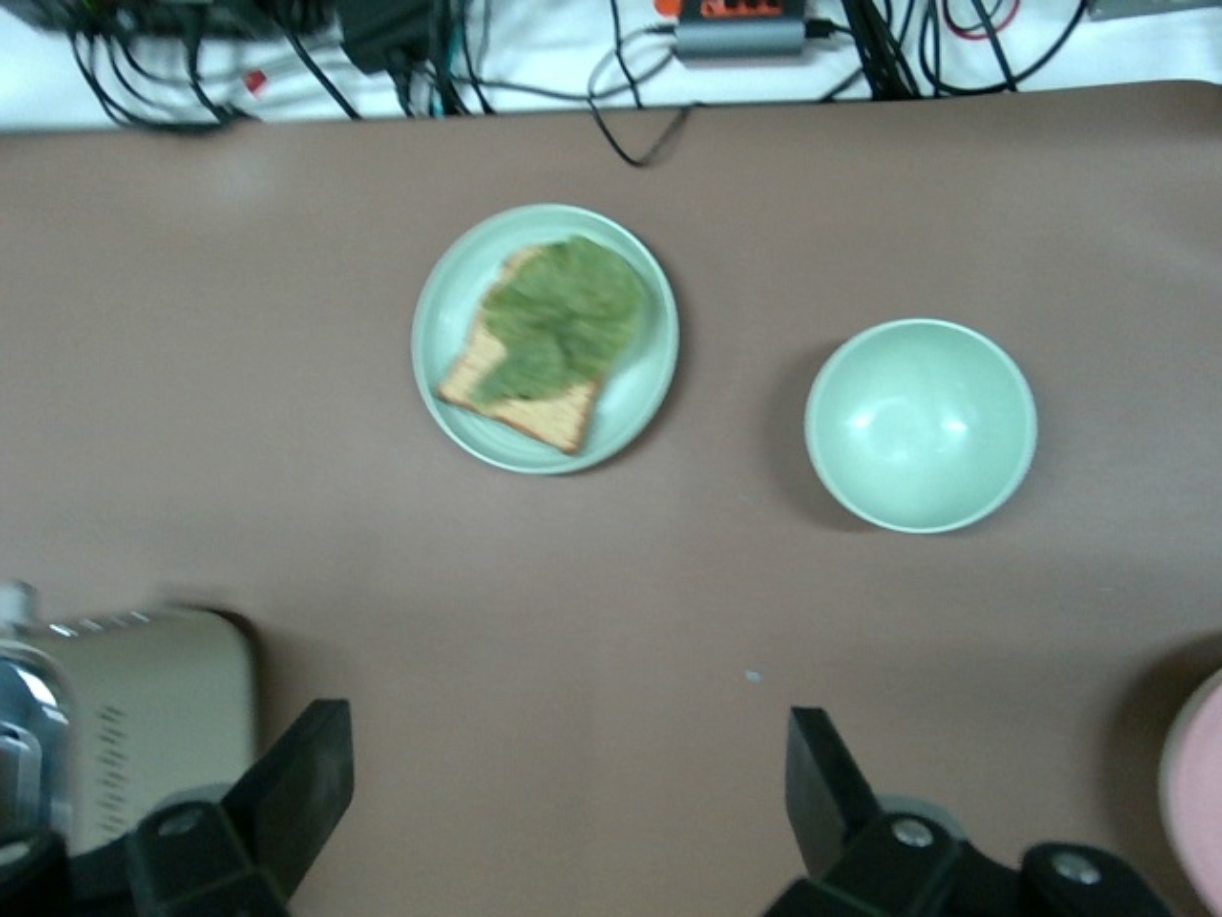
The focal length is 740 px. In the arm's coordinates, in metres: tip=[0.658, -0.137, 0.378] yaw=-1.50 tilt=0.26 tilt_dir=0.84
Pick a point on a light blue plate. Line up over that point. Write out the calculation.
Light blue plate: pixel (638, 383)
Spot straight below the gripper: (703, 603)
Error right in the image ≈ -0.040 m
Error up in the image ≈ 0.159 m
Image right, in the arm's axes = (cos(yaw), sin(yaw)) = (cos(-1.50), sin(-1.50)) = (0.071, -0.997)
Image up, in the arm's axes = (-sin(yaw), cos(yaw)) = (0.997, 0.071)
Move = error right × image right + error up × image up = -0.040 × (0.071, -0.997) + 0.159 × (0.997, 0.071) = (0.156, 0.051) m
New position = tip + move = (0.658, -0.137) + (0.156, 0.051) = (0.814, -0.086) m
Distance to move = √(0.156² + 0.051²) = 0.164 m
Already lined up (within 0.02 m)? 0.164 ≥ 0.02, so no
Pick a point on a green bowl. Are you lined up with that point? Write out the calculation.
Green bowl: pixel (919, 409)
Spot straight below the gripper: (703, 603)
Error right in the image ≈ 0.151 m
Error up in the image ≈ 0.129 m
Image right, in the arm's axes = (cos(yaw), sin(yaw)) = (cos(-1.50), sin(-1.50)) = (0.071, -0.997)
Image up, in the arm's axes = (-sin(yaw), cos(yaw)) = (0.997, 0.071)
Move = error right × image right + error up × image up = 0.151 × (0.071, -0.997) + 0.129 × (0.997, 0.071) = (0.139, -0.141) m
New position = tip + move = (0.658, -0.137) + (0.139, -0.141) = (0.797, -0.278) m
Distance to move = √(0.139² + (-0.141)²) = 0.198 m
Lined up (within 0.02 m)? 0.198 ≥ 0.02, so no
